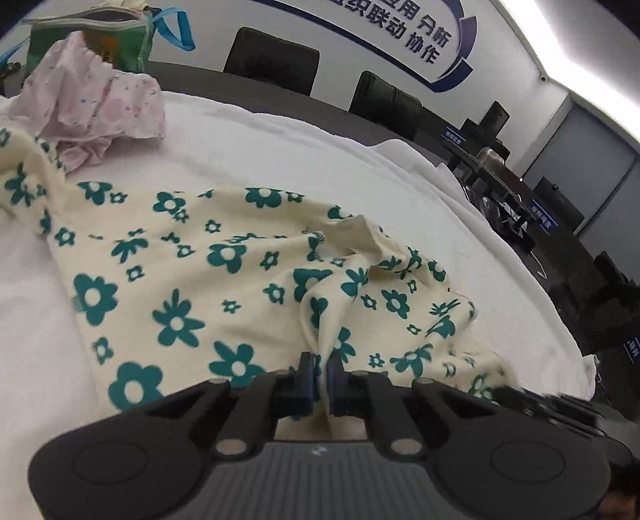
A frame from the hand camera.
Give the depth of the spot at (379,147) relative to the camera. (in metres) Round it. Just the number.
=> 0.60
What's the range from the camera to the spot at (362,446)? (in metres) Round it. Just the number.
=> 0.06
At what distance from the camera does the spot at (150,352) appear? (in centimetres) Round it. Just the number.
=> 13
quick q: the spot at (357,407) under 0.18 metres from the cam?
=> yes
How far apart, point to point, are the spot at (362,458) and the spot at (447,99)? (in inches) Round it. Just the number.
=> 143
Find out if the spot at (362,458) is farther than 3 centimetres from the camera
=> yes
